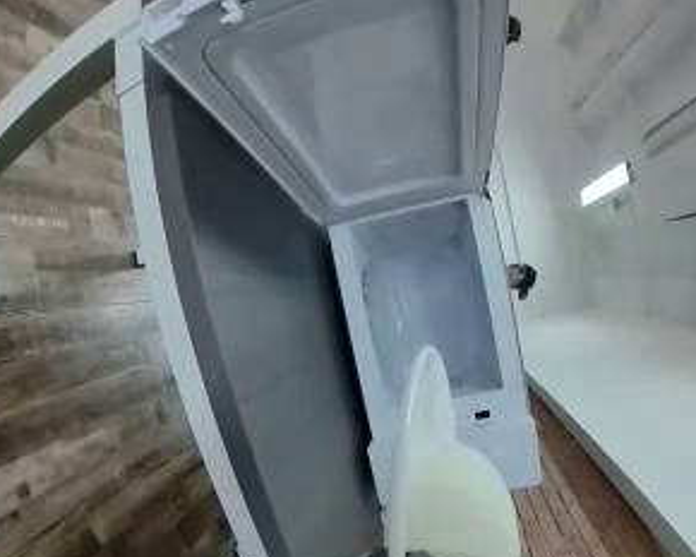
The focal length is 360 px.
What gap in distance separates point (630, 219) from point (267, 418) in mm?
4555

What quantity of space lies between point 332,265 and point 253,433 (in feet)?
1.212

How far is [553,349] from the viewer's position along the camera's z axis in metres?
2.794

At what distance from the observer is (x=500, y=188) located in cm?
502.1

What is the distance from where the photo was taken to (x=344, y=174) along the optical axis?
1.488 feet

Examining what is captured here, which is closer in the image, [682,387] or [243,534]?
[243,534]

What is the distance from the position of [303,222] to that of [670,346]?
2.890 m

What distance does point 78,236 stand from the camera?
1.001m

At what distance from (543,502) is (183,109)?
1466mm

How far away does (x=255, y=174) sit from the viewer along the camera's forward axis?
0.405 meters

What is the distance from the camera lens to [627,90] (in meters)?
3.308

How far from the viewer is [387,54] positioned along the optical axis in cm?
28.6

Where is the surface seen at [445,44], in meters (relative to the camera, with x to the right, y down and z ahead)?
(0.071, -0.192, 0.276)

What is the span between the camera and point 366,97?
1.093ft

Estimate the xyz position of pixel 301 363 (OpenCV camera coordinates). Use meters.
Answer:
(-0.053, 0.092, 0.392)

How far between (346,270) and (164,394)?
0.939 metres

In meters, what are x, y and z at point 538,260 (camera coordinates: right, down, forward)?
(2.672, -0.350, 4.813)

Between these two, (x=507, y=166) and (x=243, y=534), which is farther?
(x=507, y=166)

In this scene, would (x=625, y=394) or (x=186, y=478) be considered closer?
(x=186, y=478)

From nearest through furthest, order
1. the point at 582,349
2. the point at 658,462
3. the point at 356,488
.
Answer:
the point at 356,488
the point at 658,462
the point at 582,349

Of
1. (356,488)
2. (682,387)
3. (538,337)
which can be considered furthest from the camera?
(538,337)

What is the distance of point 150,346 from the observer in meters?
1.156

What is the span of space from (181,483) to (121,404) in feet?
1.123
